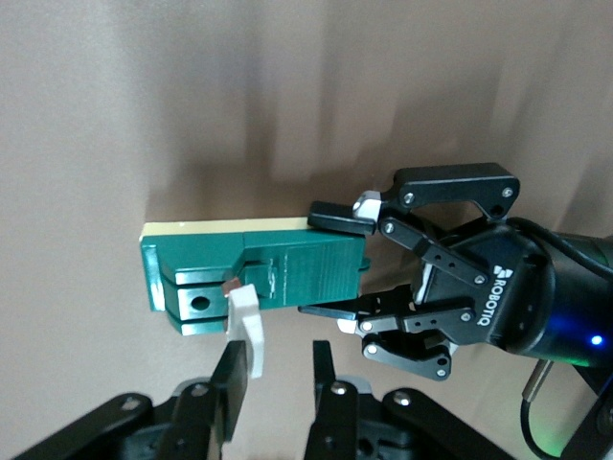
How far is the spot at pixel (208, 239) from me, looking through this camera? 19.3 centimetres
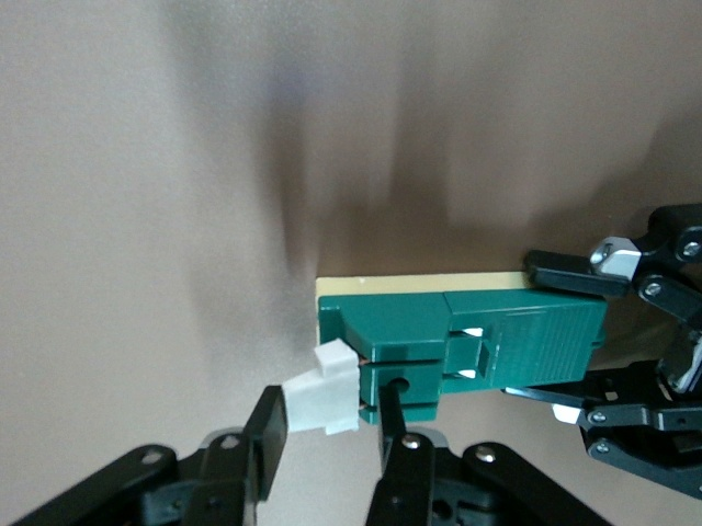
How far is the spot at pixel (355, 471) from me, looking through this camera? 24.1 centimetres
